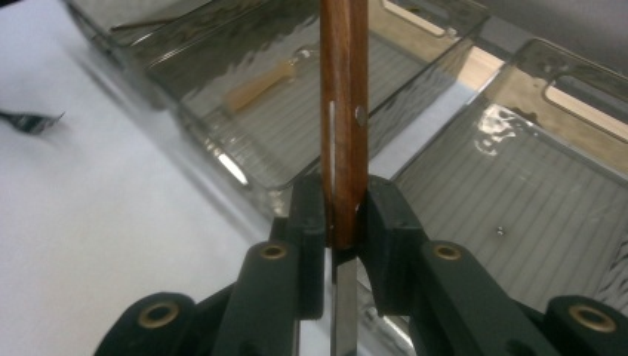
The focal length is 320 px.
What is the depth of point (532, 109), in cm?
30.7
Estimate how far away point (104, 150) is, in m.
0.293
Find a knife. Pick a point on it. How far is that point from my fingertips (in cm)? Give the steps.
Where the fingertips would meet: at (339, 197), depth ≈ 11.2 cm
Knife: at (344, 111), depth ≈ 7.4 cm
Ahead = object depth - fingertip depth = 7.4 - 11.2 = -3.8 cm
Right of the fingertips ≈ -0.2 cm
Down from the fingertips ≈ -2.2 cm
Total distance = √(ahead² + right² + down²) = √((-3.8)² + (-0.2)² + (-2.2)²) = 4.4 cm
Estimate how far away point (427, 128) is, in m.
0.313
